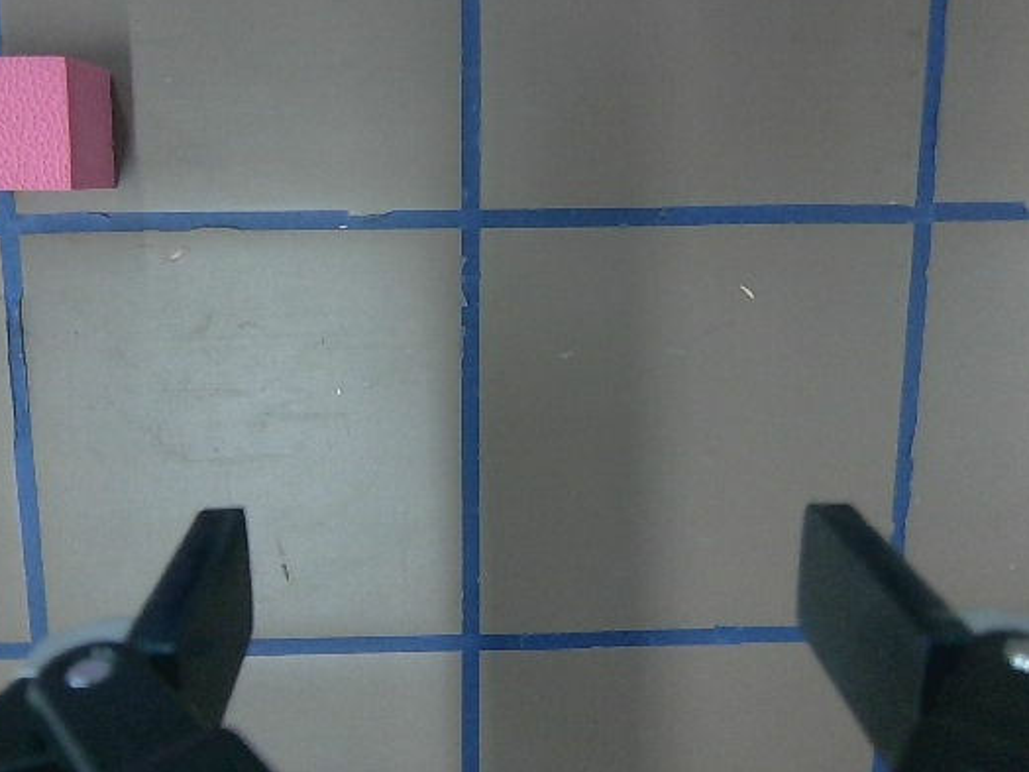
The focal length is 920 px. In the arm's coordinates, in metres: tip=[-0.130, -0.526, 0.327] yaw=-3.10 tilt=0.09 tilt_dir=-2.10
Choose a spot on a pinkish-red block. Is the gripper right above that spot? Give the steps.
Pinkish-red block: pixel (20, 120)
Where the gripper would land: (465, 288)
Error right in the image ≈ -0.200 m
Error up in the image ≈ 0.086 m
Image right, in the arm's axes = (cos(yaw), sin(yaw)) = (cos(-3.10), sin(-3.10)) = (-0.999, -0.042)
Image up, in the arm's axes = (-sin(yaw), cos(yaw)) = (0.042, -0.999)
Move = error right · image right + error up · image up = -0.200 · (-0.999, -0.042) + 0.086 · (0.042, -0.999) = (0.203, -0.078) m
New position = tip + move = (-0.130, -0.526) + (0.203, -0.078) = (0.073, -0.604) m
Length of the move = √(0.203² + (-0.078)²) = 0.217 m
Lined up (within 0.02 m)? 0.217 ≥ 0.02, so no
